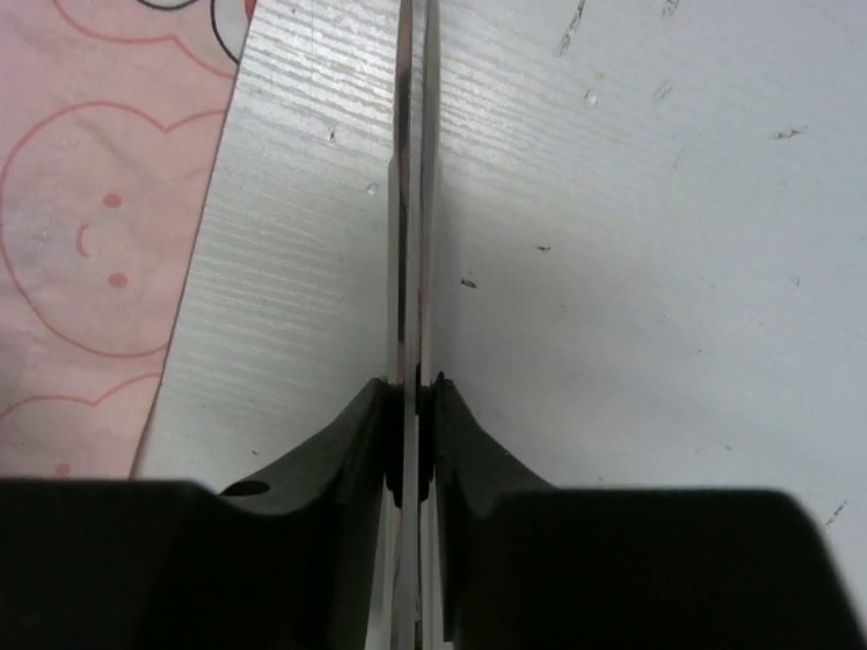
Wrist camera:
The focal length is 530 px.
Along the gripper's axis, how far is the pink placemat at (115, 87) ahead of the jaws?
0.043 m
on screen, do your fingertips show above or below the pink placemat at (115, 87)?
below
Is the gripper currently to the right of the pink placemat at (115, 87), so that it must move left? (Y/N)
Y
